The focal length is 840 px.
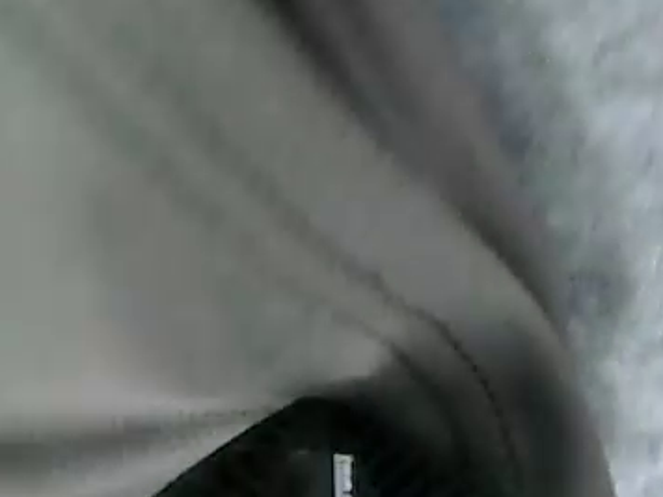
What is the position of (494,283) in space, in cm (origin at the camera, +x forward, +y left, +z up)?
(11.8, -2.3, -0.5)

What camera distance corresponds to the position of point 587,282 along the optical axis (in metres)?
0.121

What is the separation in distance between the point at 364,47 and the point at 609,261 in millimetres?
46

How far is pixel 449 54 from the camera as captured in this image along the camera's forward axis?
107 millimetres

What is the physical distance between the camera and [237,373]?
0.427 feet

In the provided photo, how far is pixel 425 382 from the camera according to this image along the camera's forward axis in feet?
0.414

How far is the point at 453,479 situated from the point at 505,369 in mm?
21

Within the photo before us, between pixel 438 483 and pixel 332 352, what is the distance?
0.088 feet

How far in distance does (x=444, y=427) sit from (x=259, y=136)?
0.171 ft

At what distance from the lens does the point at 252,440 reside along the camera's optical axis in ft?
0.388

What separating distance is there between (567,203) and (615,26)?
0.024m

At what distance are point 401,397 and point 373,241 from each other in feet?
0.086

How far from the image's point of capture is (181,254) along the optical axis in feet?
0.403

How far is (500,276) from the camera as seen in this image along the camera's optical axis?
0.384 feet

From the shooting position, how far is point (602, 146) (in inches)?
4.42

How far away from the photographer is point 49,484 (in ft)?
0.470

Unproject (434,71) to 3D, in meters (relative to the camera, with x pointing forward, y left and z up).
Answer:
(0.108, -0.013, 0.022)

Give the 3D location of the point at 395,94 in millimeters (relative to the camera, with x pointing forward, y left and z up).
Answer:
(109, -8, 20)
